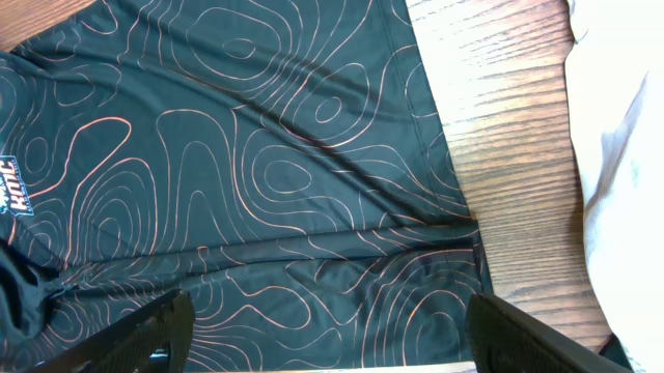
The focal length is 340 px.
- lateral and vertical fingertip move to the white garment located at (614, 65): Right by 18.2 cm, then up by 5.2 cm
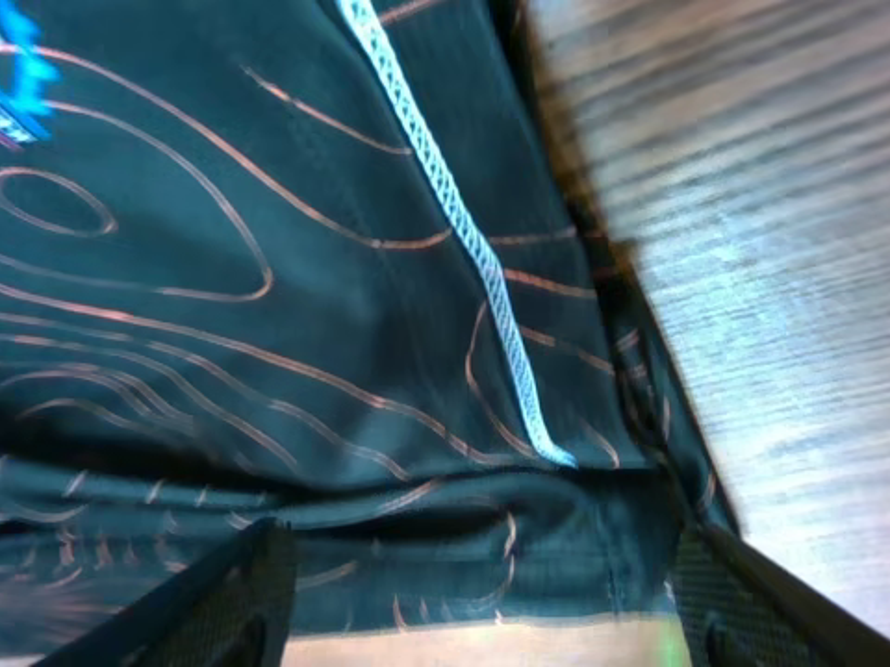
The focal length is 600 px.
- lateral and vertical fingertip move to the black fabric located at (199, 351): Left by 6.9 cm, then up by 0.6 cm
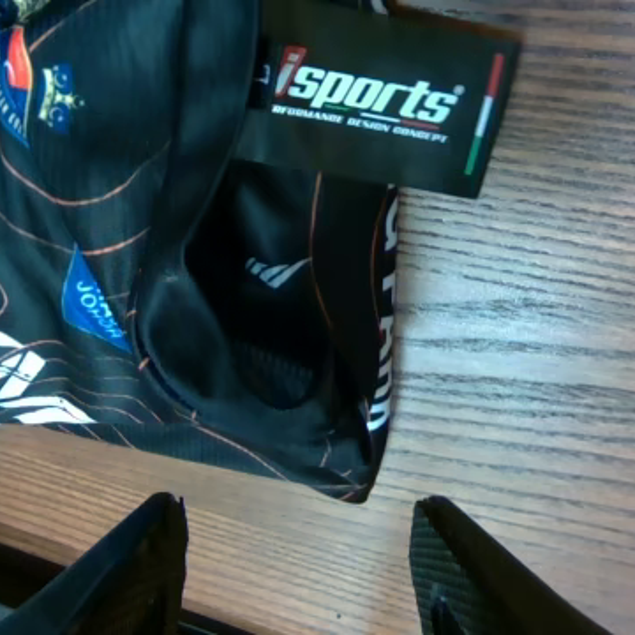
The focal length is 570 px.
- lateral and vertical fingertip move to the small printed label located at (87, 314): Left by 5.4 cm, then up by 1.1 cm
